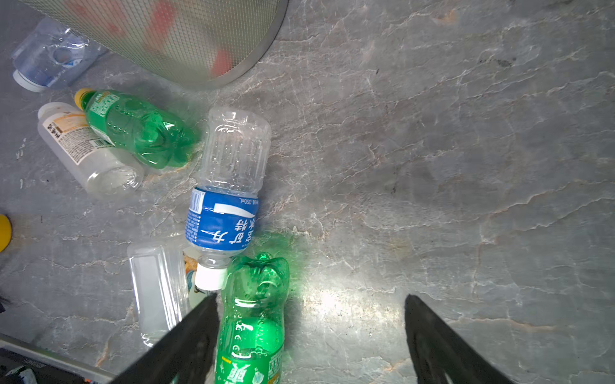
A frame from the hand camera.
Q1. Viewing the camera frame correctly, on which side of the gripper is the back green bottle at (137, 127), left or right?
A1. left

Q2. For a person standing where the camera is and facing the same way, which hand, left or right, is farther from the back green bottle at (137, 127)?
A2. right

